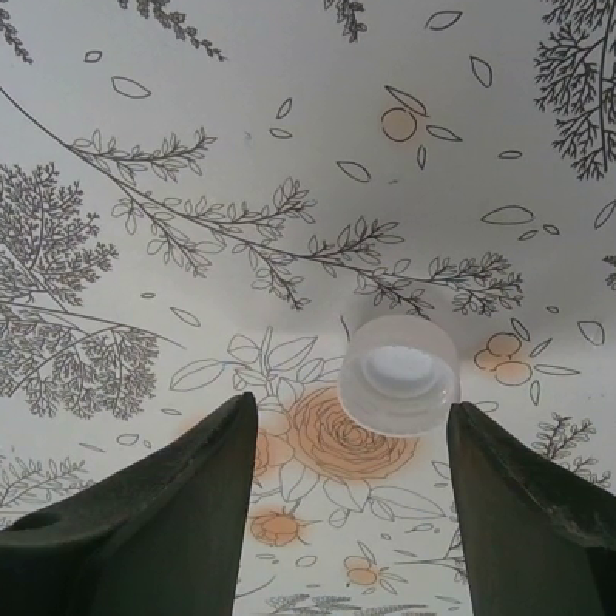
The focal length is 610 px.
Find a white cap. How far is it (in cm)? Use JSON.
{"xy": [397, 380], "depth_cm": 16.3}
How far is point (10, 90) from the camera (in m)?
0.134
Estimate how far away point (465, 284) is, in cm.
14.8
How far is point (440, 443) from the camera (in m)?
0.180
